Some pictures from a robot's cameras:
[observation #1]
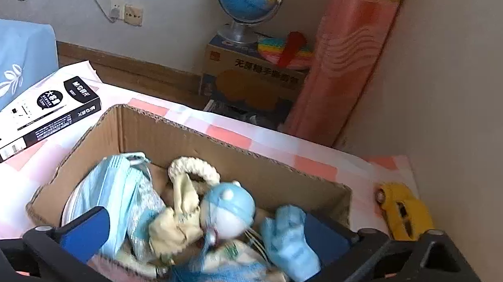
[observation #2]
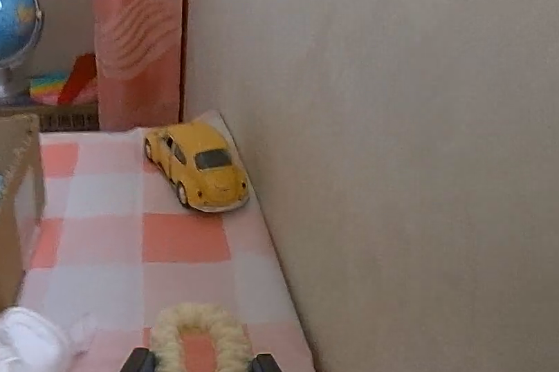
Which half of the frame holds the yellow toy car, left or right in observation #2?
left
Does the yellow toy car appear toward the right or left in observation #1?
right
